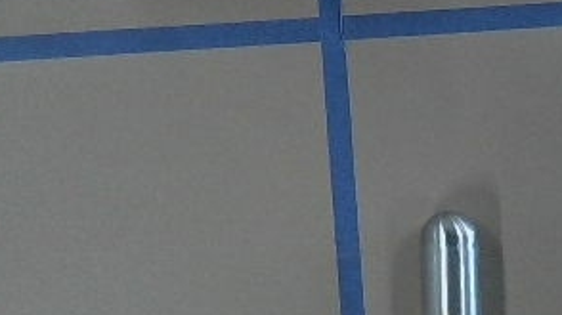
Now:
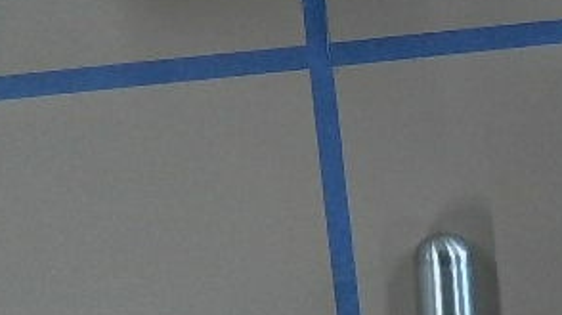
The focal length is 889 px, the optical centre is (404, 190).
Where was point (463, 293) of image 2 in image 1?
[469, 272]
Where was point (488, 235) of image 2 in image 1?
[495, 216]
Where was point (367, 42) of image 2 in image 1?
[381, 17]
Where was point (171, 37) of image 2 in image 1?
[180, 3]
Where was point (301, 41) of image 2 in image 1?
[313, 12]
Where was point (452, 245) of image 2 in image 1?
[459, 224]
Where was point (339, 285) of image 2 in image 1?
[343, 262]
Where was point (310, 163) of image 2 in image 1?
[318, 137]
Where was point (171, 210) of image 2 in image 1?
[174, 180]
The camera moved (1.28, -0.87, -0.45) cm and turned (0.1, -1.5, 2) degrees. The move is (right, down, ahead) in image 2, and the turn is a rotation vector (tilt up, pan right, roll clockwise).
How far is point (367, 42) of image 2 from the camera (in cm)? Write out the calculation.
Match in image 1: (381, 17)
Lens distortion: small
With the camera's turn undone = (381, 17) rotated by (-0.1, 1.5, -2) degrees = (398, 19)
Shift in x = 398 - 367 = 31 px
Pixels from centre = 398 - 404 = -6 px
Depth = (focal length · move right - pixels from centre · move ahead) / shift = (889 · 1.28 - (-6) · (-0.45)) / 31 = (1137.92 - 2.7) / 31 = 1135.22 / 31 = 36.6 cm
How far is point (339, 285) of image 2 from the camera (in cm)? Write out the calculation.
Match in image 1: (343, 262)
Lens distortion: small
With the camera's turn undone = (343, 262) rotated by (-0.1, 1.5, -2) degrees = (369, 265)
Shift in x = 369 - 339 = 30 px
Pixels from centre = 369 - 404 = -35 px
Depth = (focal length · move right - pixels from centre · move ahead) / shift = (889 · 1.28 - (-35) · (-0.45)) / 30 = (1137.92 - 15.75) / 30 = 1122.17 / 30 = 37.4 cm
